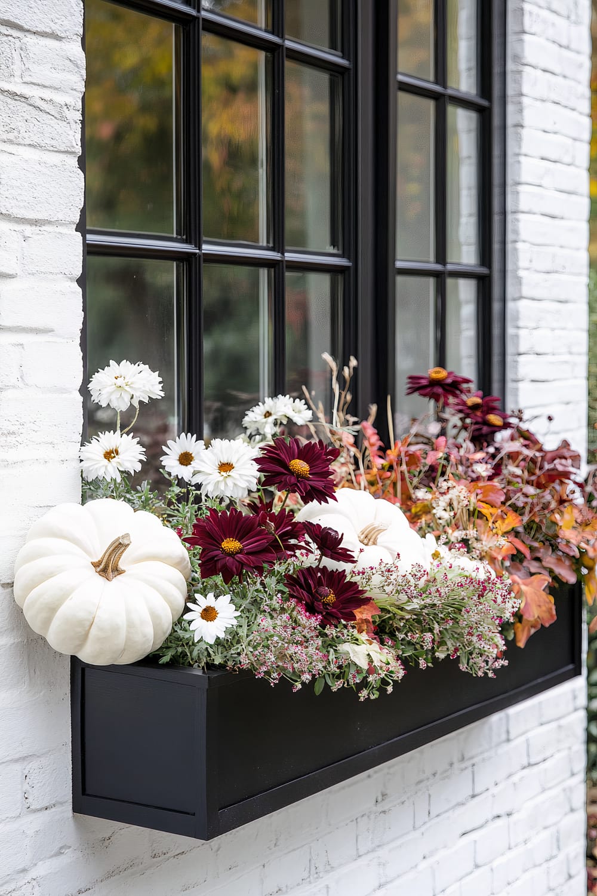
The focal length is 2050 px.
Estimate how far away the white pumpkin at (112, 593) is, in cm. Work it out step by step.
Endpoints: (14, 575), (190, 575)
Real size ≈ 16.2 cm
Apparent size = 190 − 14 = 176 px
Distance from the camera = focal length × real size ÷ apparent size = 2050 × 16.2 ÷ 176 = 188.7 cm
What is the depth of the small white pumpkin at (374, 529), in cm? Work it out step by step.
Endpoints: (335, 494), (429, 567)
Real size ≈ 12.1 cm
Apparent size = √((429 − 335)² + (567 − 494)²) = 119 px
Distance from the camera = focal length × real size ÷ apparent size = 2050 × 12.1 ÷ 119 = 208.4 cm
